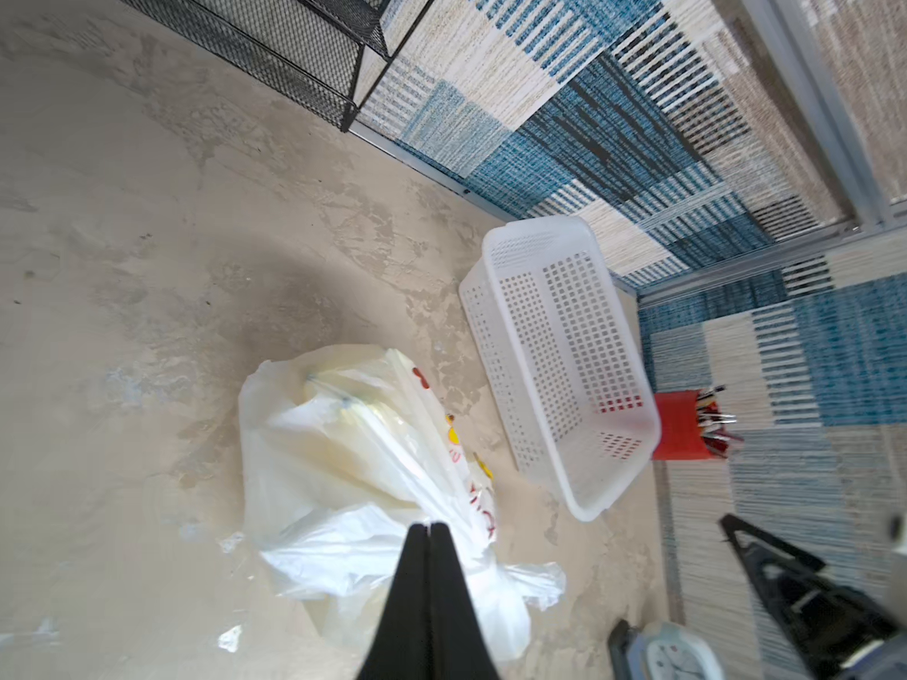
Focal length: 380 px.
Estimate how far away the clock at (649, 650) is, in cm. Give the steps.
Actual size ≈ 15.3 cm
Edges: (610, 650), (711, 650)
Apparent size = 711 - 610 = 101 px
Distance = focal length × actual size / apparent size = 380 × 15.3 / 101 = 57.6 cm
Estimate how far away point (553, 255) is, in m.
0.65
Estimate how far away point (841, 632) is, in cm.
28.6
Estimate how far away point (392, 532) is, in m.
0.23
